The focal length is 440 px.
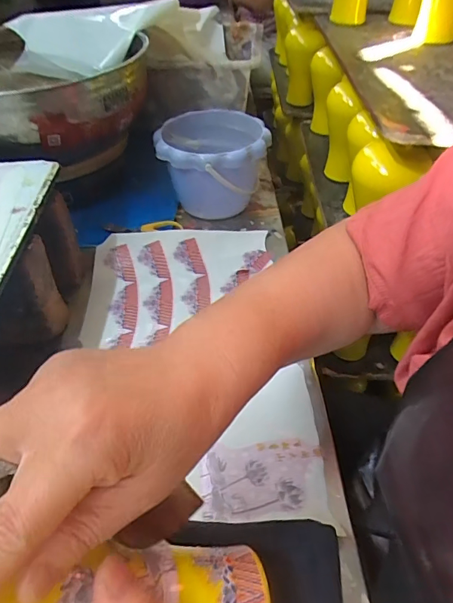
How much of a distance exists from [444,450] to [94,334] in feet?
1.262

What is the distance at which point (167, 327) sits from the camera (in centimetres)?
49.3

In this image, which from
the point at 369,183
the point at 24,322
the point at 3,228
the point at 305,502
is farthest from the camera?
the point at 369,183

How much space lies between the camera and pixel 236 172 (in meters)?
0.569

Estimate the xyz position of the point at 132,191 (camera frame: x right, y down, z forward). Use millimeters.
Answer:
(-139, -164, 647)

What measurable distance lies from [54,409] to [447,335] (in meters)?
0.243

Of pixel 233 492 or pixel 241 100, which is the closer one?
pixel 233 492

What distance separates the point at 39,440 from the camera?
0.166 meters

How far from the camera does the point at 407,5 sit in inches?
33.98

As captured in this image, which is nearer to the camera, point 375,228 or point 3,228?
point 375,228

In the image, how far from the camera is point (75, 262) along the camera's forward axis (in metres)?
0.527

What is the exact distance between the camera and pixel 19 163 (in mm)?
494

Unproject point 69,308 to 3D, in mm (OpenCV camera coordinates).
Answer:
(-186, 8, 513)

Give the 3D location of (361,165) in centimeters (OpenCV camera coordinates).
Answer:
(18.4, -18.7, 59.5)

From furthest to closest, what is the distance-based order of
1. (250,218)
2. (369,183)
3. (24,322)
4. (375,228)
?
(250,218), (369,183), (24,322), (375,228)

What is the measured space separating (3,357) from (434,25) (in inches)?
34.02

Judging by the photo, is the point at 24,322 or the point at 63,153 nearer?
the point at 24,322

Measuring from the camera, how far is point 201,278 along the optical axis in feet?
1.815

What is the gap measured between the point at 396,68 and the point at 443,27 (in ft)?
0.712

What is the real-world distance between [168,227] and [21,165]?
19.3 cm

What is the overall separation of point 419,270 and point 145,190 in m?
0.459

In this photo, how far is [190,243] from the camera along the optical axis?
1.925 ft

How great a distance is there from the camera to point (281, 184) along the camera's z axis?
1390 millimetres
